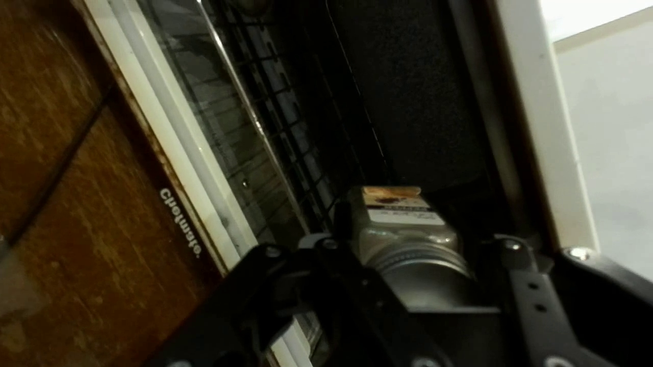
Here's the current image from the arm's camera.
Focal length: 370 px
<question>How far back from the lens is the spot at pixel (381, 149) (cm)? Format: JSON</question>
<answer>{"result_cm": 41.4}</answer>
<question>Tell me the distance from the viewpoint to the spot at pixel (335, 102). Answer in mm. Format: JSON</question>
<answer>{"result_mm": 397}</answer>
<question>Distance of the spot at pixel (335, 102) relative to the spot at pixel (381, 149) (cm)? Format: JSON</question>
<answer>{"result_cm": 7.2}</answer>
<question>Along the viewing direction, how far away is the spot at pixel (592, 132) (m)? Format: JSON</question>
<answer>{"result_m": 1.220}</answer>
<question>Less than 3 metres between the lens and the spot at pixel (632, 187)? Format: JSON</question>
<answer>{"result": true}</answer>
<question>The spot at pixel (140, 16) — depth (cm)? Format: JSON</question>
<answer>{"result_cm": 19.0}</answer>
